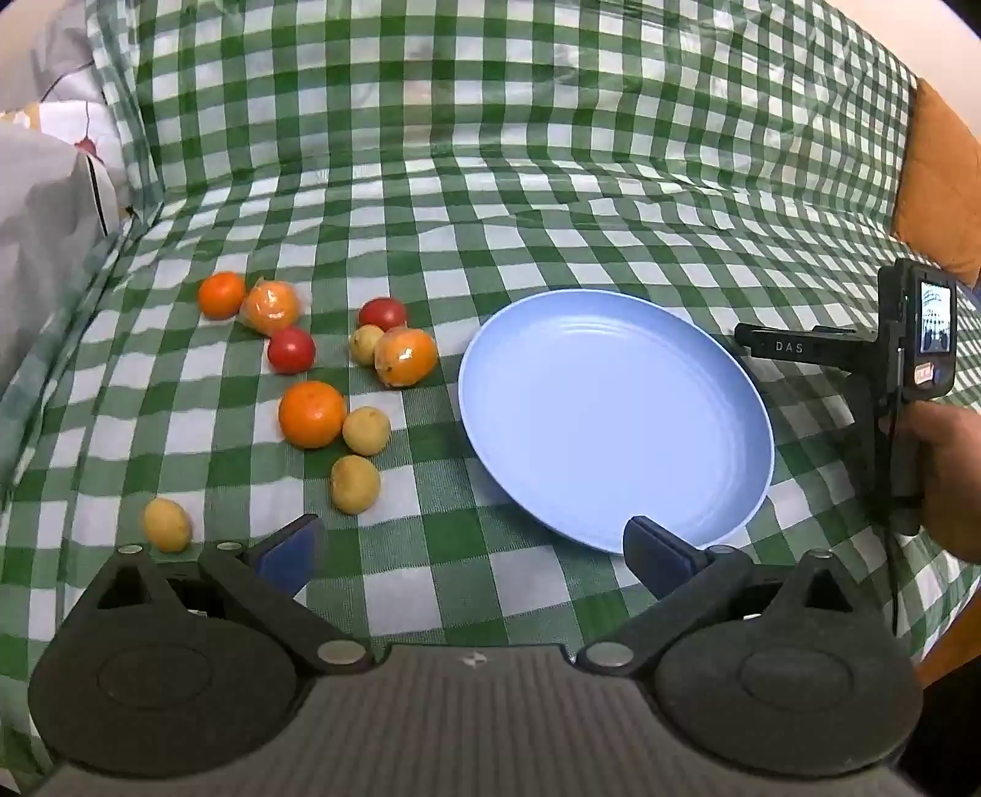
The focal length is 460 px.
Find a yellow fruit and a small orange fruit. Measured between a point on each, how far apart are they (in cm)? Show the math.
Yellow fruit: pixel (366, 430), depth ≈ 24.0 cm
Small orange fruit: pixel (311, 408), depth ≈ 23.5 cm
Difference in the image plane ≈ 3.2 cm
Depth difference = 24.0 − 23.5 = 0.5 cm
Distance = √(difference in the image plane² + depth difference²) = √(3.2² + 0.5²) = 3.2 cm
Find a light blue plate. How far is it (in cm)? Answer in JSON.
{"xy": [601, 408], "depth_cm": 28.1}
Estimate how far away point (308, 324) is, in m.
0.314
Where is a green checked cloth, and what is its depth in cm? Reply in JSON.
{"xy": [458, 159], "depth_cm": 49.4}
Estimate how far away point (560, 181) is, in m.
0.474
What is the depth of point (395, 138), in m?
0.474
